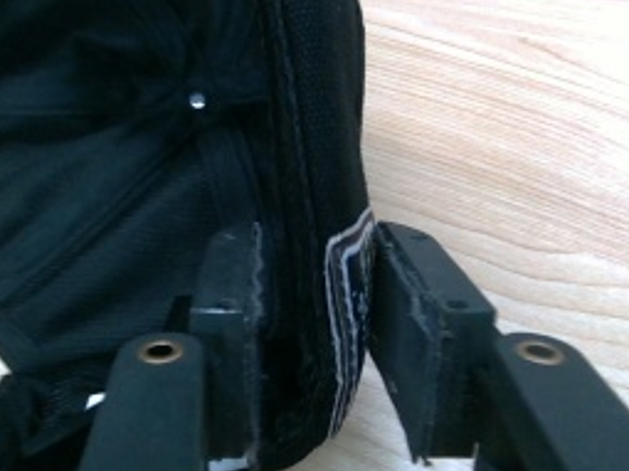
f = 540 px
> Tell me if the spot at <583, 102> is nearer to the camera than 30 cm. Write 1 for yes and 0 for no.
1
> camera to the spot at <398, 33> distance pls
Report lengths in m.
0.227 m
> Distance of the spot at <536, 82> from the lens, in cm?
20.9 cm
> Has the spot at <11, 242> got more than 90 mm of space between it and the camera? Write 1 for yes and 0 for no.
1
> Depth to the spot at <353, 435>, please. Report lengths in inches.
5.5 in
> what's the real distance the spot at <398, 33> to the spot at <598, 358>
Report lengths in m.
0.147 m
